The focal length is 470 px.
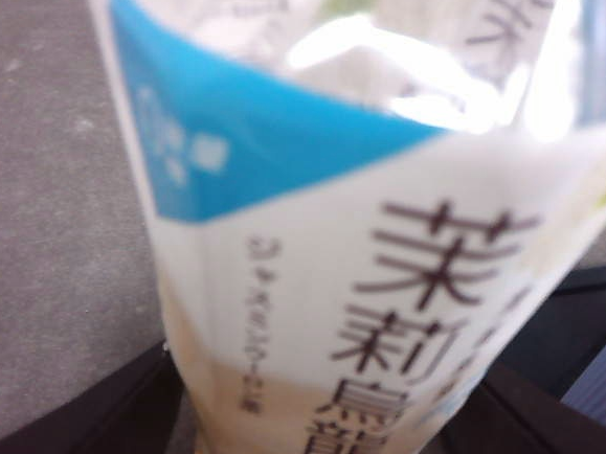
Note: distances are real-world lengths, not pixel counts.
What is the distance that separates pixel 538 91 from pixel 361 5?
0.04 metres

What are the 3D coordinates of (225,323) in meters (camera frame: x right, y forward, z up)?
(-0.010, 0.064, -0.013)

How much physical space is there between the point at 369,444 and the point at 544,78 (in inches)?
3.11

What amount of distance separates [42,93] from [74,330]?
180mm

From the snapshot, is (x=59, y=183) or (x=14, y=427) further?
(x=59, y=183)

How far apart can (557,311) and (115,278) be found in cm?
21.1

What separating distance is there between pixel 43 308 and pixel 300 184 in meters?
0.19

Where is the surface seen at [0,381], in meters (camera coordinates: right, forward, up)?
(-0.116, 0.185, -0.059)

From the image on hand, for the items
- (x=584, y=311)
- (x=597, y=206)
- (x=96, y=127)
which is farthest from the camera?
(x=96, y=127)

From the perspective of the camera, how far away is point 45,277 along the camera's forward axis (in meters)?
0.22

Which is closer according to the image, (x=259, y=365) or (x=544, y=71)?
(x=259, y=365)

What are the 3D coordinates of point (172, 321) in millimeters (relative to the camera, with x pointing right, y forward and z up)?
(-21, 77, -15)

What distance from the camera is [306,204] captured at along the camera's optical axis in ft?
0.18

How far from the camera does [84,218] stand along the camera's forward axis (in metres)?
0.24

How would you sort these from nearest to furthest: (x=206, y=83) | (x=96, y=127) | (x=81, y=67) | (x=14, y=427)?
(x=206, y=83)
(x=14, y=427)
(x=96, y=127)
(x=81, y=67)

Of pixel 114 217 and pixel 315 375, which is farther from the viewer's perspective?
pixel 114 217

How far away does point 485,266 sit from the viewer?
0.06 m

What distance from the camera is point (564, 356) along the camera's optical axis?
214mm

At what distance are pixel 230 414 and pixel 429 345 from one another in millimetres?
35

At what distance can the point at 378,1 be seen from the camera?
0.307 ft

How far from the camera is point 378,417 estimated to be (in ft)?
0.24

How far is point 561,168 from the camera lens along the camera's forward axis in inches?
2.53

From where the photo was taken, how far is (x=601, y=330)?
22.7cm
